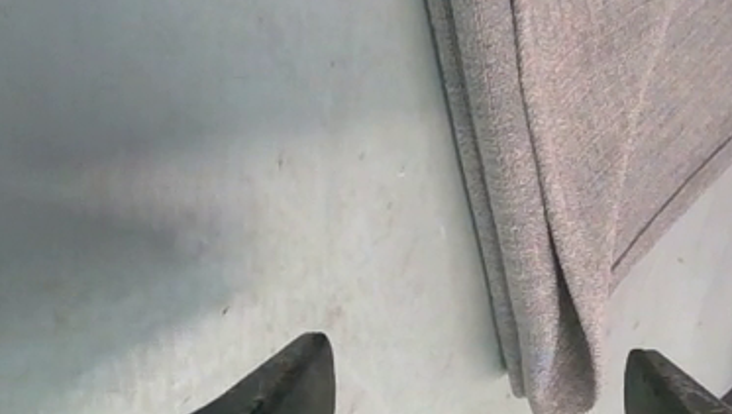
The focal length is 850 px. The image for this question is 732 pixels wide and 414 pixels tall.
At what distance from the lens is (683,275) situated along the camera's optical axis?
0.34 meters

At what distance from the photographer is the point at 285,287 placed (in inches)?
6.64

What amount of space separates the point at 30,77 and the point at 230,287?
0.174ft

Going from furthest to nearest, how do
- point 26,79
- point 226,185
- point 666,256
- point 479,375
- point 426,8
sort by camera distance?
point 666,256
point 479,375
point 426,8
point 226,185
point 26,79

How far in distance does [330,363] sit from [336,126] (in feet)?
0.16

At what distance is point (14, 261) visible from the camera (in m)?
0.13

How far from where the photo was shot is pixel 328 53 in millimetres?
159

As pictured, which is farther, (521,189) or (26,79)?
(521,189)

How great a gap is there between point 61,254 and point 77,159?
14 millimetres

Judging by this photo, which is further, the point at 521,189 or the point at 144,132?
the point at 521,189

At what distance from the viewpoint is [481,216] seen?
0.686ft

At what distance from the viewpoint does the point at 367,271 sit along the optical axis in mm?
186

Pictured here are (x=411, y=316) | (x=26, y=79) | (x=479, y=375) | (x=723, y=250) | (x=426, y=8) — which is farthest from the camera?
(x=723, y=250)

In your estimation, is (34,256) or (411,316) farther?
(411,316)

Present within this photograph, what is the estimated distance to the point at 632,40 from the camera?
0.23 m

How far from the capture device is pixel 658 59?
10.01 inches

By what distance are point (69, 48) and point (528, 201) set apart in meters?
0.12

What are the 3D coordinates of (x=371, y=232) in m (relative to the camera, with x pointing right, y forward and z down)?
(0.002, 0.183, 0.006)

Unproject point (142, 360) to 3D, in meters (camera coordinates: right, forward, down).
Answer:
(-0.037, 0.149, 0.026)

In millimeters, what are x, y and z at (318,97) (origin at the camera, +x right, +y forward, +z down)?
(-8, 160, -20)

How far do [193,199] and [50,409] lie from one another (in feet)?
0.13

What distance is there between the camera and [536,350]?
230 millimetres

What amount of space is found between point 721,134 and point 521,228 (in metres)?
0.15
